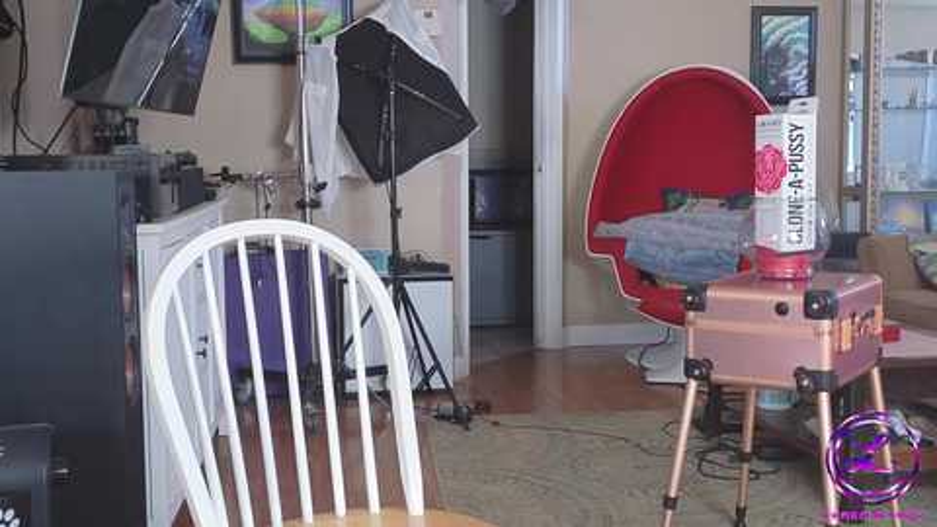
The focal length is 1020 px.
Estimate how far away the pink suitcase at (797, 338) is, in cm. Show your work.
Opposite edges: (686, 331), (882, 331)
True size ≈ 36.7 cm
Apparent size = 882 - 686 = 196 px
Distance = focal length · true size / apparent size = 1020 · 36.7 / 196 = 191.0 cm
